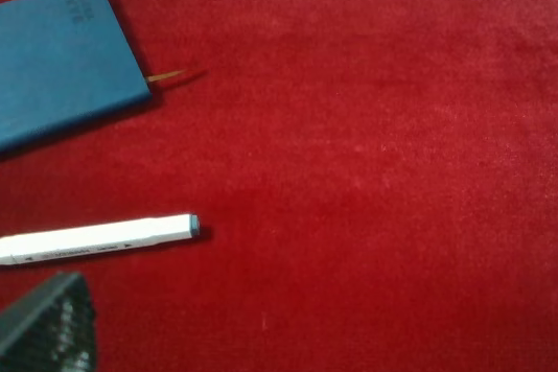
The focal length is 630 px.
Starting from the centre of the picture, which direction leads toward the notebook, left or right? Return JSON.
Answer: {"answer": "left"}
Tapping the notebook on its right edge sends it which way, toward the centre or away from the centre of the image? Return JSON.
Answer: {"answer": "away from the centre"}
